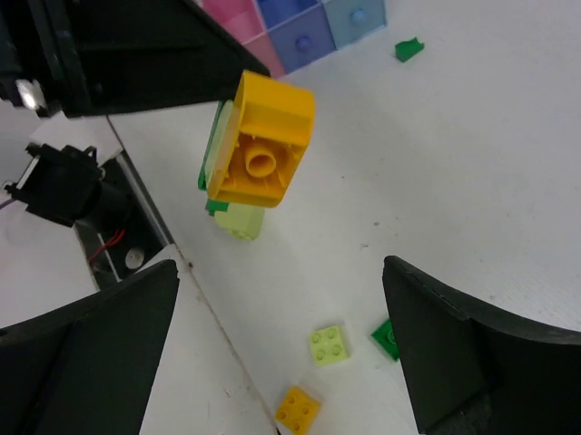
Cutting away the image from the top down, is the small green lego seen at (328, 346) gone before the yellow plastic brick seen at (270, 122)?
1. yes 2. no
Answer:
2.
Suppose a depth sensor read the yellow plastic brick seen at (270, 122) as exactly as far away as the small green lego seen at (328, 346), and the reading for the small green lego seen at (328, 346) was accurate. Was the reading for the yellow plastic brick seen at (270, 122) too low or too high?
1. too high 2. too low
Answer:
1.
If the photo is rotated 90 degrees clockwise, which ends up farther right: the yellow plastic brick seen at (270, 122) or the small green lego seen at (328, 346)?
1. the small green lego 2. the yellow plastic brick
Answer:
2.
